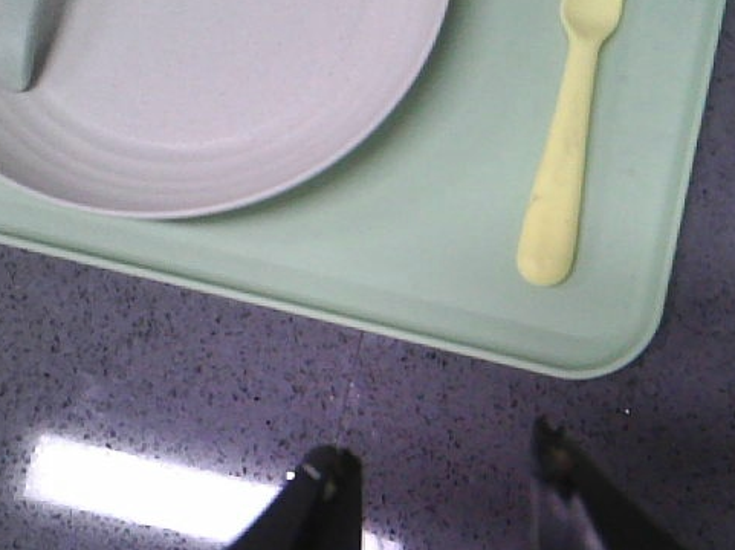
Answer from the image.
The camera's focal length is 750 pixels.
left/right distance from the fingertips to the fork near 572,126 5.5 cm to the right
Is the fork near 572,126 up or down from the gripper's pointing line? Up
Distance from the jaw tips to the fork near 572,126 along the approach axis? Approximately 21.6 cm
